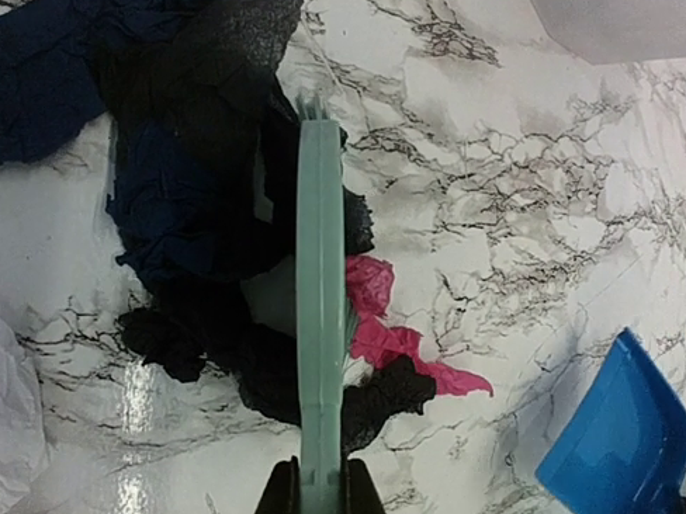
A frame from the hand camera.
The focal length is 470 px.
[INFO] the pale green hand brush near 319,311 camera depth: 9 cm
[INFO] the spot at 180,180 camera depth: 16 cm
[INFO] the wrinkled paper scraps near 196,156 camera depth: 16 cm
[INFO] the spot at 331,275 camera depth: 9 cm
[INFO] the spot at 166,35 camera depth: 16 cm
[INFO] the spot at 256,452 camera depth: 21 cm
